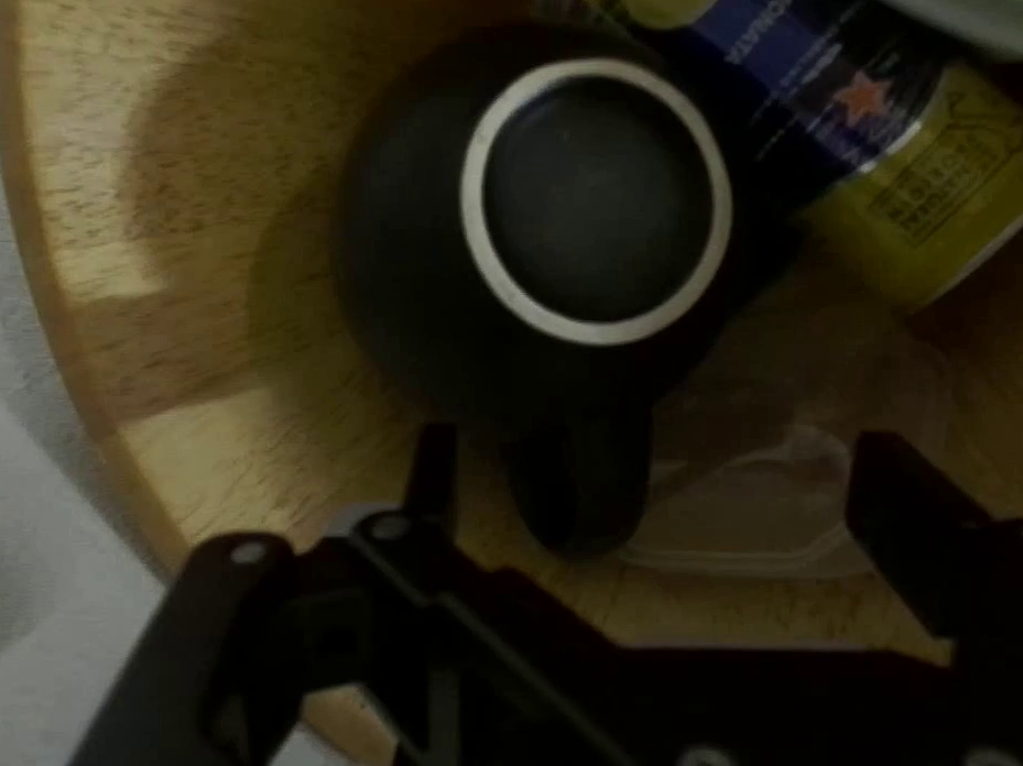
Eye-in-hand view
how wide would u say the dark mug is About 0.090 meters across.
